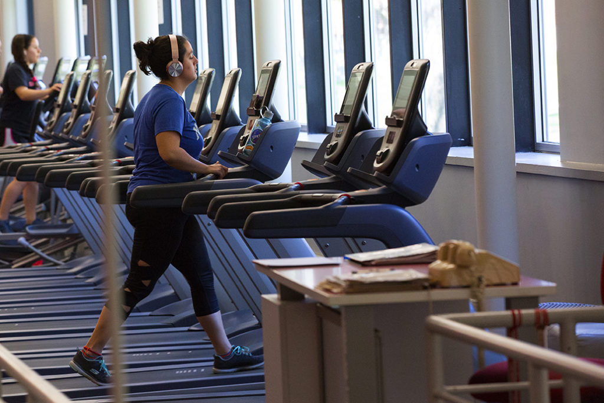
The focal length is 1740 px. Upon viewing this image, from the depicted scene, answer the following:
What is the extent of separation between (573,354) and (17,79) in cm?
1212

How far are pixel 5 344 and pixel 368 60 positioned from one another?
4634 millimetres

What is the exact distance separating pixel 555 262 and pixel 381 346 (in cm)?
354

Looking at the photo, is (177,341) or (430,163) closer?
(430,163)

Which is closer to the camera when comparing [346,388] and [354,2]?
[346,388]

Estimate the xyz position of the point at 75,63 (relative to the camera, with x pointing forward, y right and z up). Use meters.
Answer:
(16.53, -2.16, 1.31)

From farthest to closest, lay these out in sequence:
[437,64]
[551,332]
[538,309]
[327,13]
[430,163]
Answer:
1. [327,13]
2. [437,64]
3. [430,163]
4. [551,332]
5. [538,309]

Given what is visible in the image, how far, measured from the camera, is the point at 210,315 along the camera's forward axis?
7303mm

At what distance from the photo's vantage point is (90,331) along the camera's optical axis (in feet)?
32.0

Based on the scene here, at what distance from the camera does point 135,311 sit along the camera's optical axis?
10.6 metres

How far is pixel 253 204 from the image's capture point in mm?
6314

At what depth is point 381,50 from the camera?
505 inches

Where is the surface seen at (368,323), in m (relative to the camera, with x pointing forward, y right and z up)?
(3.71, 0.14, -0.26)

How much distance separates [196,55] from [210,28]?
51.1 inches

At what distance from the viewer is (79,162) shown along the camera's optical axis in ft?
36.7

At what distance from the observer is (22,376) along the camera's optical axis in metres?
3.14

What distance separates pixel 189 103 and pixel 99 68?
53.7ft

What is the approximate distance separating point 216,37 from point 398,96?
11413 millimetres

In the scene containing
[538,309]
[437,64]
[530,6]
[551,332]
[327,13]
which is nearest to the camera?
[538,309]

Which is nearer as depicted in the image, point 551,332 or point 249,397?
point 551,332

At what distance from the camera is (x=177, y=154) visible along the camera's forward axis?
6.94 m

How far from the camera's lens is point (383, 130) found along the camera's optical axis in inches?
279

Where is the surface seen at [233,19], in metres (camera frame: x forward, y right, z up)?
(17.44, -0.69, 1.83)
